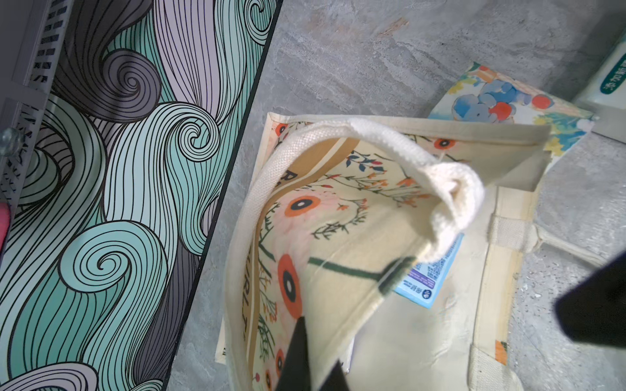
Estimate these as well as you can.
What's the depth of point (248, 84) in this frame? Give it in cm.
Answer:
56.9
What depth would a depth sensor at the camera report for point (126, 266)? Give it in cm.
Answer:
45.3
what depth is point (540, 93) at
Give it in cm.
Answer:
24.9
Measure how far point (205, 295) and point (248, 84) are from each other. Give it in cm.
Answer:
51.0
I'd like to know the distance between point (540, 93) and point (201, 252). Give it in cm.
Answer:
68.9
